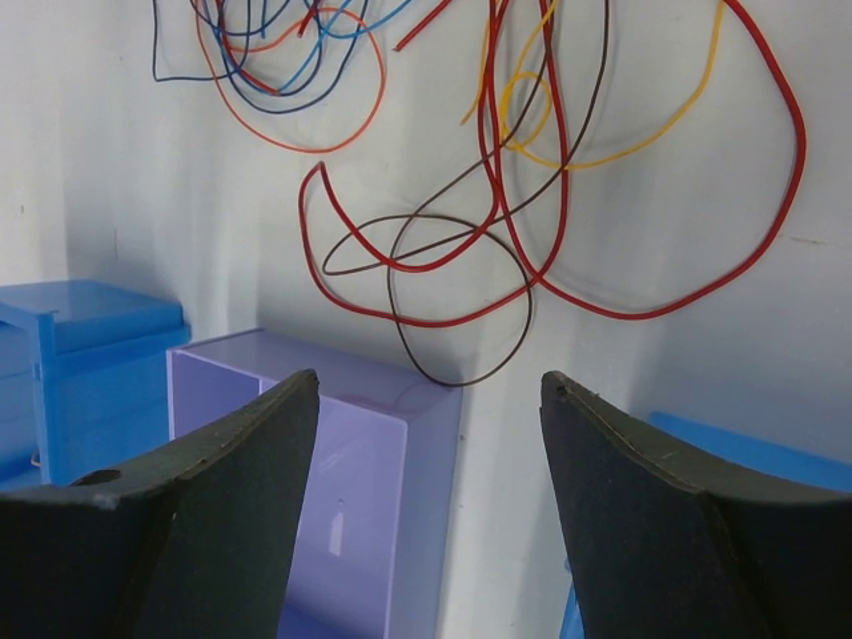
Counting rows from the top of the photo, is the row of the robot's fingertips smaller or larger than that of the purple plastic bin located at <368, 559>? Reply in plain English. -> The row number is smaller for the robot's fingertips.
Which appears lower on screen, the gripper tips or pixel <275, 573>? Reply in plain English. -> In the camera image, pixel <275, 573> appears lower than the gripper tips.
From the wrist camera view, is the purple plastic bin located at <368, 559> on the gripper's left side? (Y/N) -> Y
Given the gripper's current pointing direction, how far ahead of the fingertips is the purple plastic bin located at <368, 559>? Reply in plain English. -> Ignoring sideways offset, the purple plastic bin located at <368, 559> is ahead of the fingertips along the gripper's axis by 20 mm.
